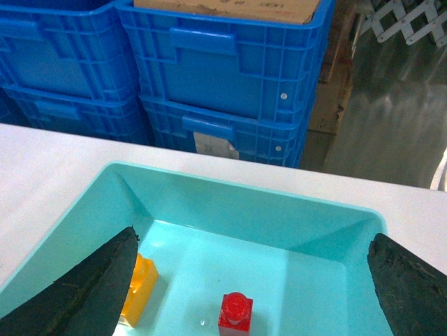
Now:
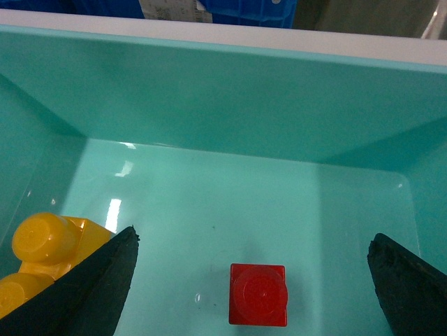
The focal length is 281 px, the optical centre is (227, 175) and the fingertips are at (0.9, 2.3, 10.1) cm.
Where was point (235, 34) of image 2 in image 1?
[247, 171]
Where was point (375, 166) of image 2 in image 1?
[323, 256]
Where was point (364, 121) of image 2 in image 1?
[310, 226]
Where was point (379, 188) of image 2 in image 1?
[325, 270]
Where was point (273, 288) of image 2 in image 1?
[242, 302]
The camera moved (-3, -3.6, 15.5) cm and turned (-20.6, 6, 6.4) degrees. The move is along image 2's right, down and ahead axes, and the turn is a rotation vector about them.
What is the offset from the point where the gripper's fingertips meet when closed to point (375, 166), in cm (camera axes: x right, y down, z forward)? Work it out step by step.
Match in image 1: (323, 256)
Lens distortion: small
Corrected for the turn = (323, 256) rotated by (20.6, -6, -6.4) degrees = (291, 143)
Disparity in x = 291 - 375 = -84 px
Pixels from centre = 291 - 227 = 64 px
Depth = (focal length × move right - pixels from centre × move ahead) / disparity = (281 × (-3) - 64 × 15.5) / (-84) = (-843 - 992) / (-84) = -1835 / (-84) = 21.8 cm
Right of the camera ≈ 11.6 cm
Down from the camera ≈ -0.7 cm
Offset = (right, down, depth) - fingertips = (11.6, -0.7, 21.8) - (0.9, 2.3, 10.1) = (10.7, -3.0, 11.7) cm
Is that point where the fingertips would close? no
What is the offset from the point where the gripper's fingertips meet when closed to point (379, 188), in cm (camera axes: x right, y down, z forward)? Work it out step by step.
Match in image 1: (325, 270)
Lens distortion: small
Corrected for the turn = (325, 270) rotated by (20.6, -6, -6.4) degrees = (293, 156)
Disparity in x = 293 - 379 = -86 px
Pixels from centre = 293 - 227 = 66 px
Depth = (focal length × move right - pixels from centre × move ahead) / disparity = (281 × (-3) - 66 × 15.5) / (-86) = (-843 - 1023) / (-86) = -1866 / (-86) = 21.7 cm
Right of the camera = (x - centre x) × depth / focal length = (379 - 227) × 21.7 / 281 = 11.7 cm
Down from the camera = (y - centre y) × depth / focal length = (188 - 175) × 21.7 / 281 = 1.0 cm
Offset = (right, down, depth) - fingertips = (11.7, 1.0, 21.7) - (0.9, 2.3, 10.1) = (10.8, -1.3, 11.6) cm
Is that point where the fingertips would close? no
